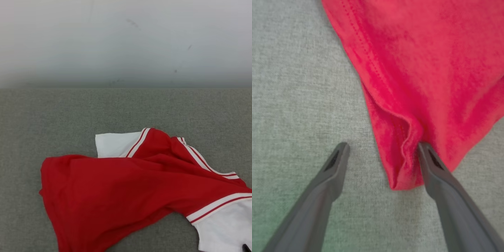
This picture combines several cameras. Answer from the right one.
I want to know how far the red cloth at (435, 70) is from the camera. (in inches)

3.8 in

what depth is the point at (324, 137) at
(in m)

0.092 m

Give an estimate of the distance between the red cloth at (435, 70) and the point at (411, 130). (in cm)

3.7 cm

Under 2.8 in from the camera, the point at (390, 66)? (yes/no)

No

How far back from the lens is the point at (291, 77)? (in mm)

96 mm

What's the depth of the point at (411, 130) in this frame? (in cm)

9.6 cm

